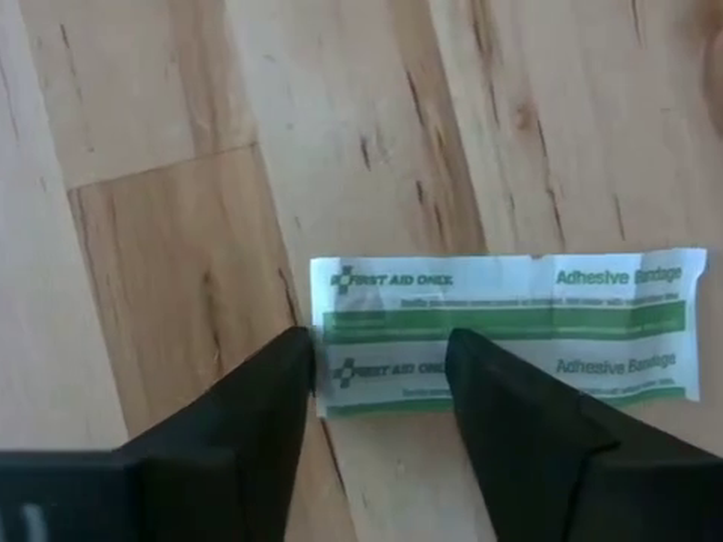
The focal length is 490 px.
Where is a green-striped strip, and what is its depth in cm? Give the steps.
Pixel: (553, 322)
Opposite edges: (324, 330), (684, 319)
Size in the image = √((684 - 324)² + (330 - 319)²) = 360 px
Actual size ≈ 8.0 cm
Distance from the camera = focal length · actual size / size in the image = 490 · 8.0 / 360 = 10.9 cm
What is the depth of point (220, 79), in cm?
10.1
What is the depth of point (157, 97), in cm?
10.0
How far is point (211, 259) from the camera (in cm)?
10.4
